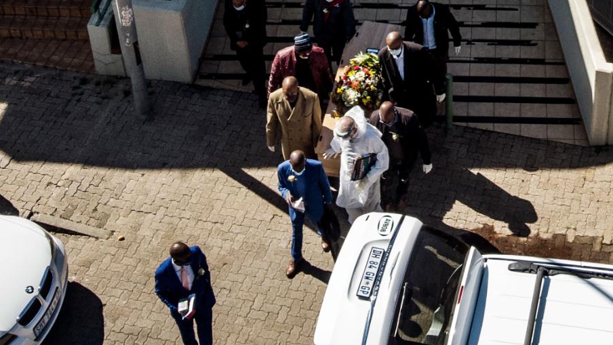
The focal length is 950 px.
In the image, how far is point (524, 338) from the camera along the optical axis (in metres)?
7.58

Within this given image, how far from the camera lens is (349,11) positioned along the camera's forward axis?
12210mm

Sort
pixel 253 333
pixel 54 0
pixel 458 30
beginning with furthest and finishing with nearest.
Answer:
1. pixel 54 0
2. pixel 458 30
3. pixel 253 333

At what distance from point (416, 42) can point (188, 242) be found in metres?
3.80

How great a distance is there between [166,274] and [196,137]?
4.11m

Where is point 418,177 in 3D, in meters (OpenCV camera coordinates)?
(1.39, 0.07, 11.77)

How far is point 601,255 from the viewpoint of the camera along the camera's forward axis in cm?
1055

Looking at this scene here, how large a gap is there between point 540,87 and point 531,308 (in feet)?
19.1

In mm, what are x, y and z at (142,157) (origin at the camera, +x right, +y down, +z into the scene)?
(-2132, -193, 12395)

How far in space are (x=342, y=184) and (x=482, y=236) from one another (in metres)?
1.81

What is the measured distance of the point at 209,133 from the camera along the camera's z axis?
12.7 m

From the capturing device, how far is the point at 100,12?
44.4ft

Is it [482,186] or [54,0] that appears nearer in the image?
[482,186]

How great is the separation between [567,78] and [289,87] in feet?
14.6

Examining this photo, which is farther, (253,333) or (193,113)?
(193,113)

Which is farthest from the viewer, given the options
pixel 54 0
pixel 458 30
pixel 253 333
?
pixel 54 0

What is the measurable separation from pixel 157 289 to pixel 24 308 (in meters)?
1.72

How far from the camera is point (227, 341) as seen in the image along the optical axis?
10.1 metres

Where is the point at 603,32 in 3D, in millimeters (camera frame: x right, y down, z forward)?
(4479, -2109, 14358)

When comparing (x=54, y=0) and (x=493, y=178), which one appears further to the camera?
(x=54, y=0)

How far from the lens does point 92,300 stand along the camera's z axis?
1066cm

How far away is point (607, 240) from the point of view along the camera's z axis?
35.1ft

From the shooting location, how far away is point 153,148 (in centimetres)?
1251
